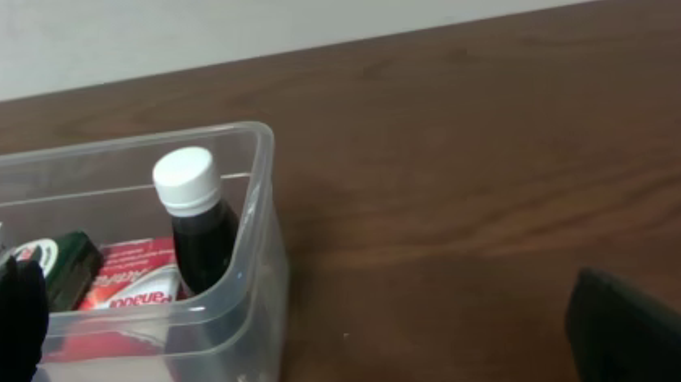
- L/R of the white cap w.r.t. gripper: left
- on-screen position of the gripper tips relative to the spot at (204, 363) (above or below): above
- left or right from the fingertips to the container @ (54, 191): left
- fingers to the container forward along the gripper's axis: 203 millimeters
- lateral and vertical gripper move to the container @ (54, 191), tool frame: 158 millimeters to the left; 108 millimeters down
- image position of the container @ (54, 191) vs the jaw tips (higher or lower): higher
